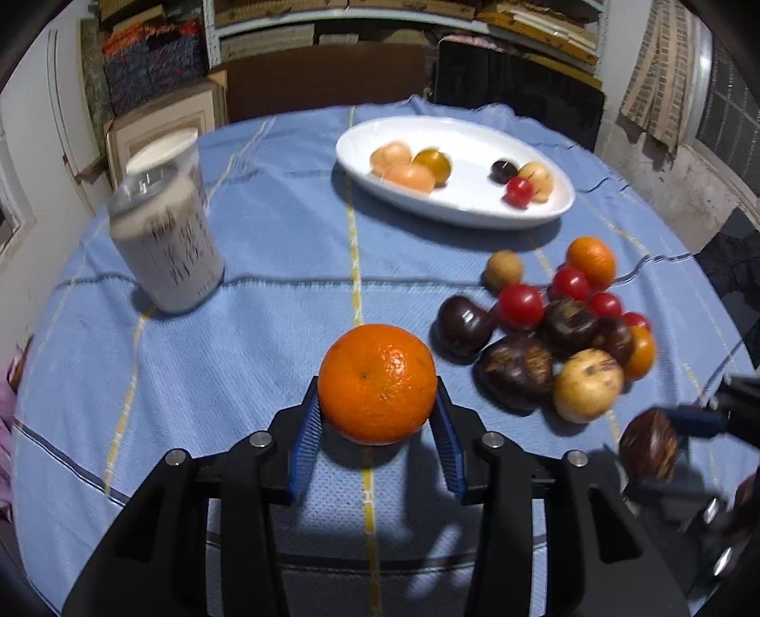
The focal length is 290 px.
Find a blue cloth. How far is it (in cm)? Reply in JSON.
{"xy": [275, 331], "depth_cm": 16.8}
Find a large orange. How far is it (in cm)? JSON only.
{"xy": [375, 384], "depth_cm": 9.2}
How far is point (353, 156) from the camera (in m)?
0.262
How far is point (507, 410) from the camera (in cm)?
14.1
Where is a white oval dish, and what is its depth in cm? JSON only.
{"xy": [468, 155], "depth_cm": 32.4}
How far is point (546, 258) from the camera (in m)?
0.218
